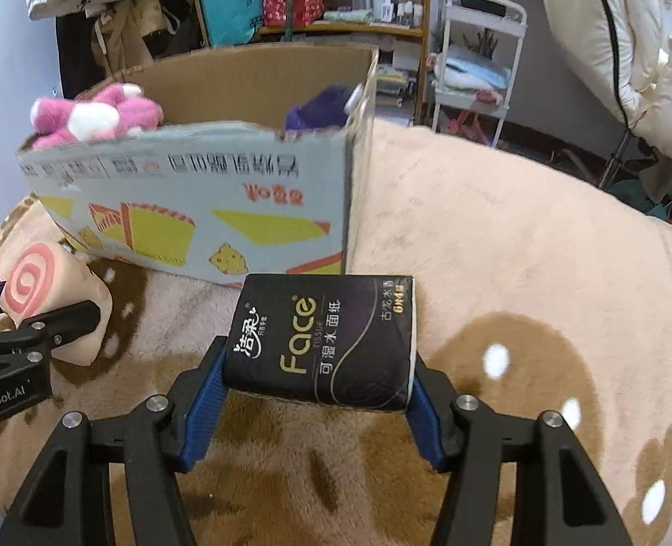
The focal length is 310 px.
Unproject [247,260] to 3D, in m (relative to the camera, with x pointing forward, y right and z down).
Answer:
(0.158, -0.046, -0.006)

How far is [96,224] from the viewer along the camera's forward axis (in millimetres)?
159

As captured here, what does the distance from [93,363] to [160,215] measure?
122 mm

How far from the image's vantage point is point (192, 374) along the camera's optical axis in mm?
88

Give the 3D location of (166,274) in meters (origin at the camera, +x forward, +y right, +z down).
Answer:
(0.196, -0.119, 0.001)

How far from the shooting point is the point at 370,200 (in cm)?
23.8

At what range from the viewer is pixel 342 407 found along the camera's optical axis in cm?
9.1

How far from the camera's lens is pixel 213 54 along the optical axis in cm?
18.8

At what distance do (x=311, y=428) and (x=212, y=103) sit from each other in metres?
0.258

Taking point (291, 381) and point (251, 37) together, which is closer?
point (291, 381)

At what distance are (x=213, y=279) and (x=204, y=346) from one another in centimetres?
4.2

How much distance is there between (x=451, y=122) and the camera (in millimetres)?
858

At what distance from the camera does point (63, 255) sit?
0.380 ft

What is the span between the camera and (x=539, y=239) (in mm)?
216

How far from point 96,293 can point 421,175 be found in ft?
0.862

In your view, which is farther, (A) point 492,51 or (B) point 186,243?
(A) point 492,51

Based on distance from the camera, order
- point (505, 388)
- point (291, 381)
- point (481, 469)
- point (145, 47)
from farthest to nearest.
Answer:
point (145, 47), point (505, 388), point (291, 381), point (481, 469)

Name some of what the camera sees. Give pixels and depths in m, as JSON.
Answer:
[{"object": "black tissue pack", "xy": [322, 341], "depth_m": 0.097}, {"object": "fuzzy brown-patterned blanket", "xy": [539, 256], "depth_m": 0.205}]
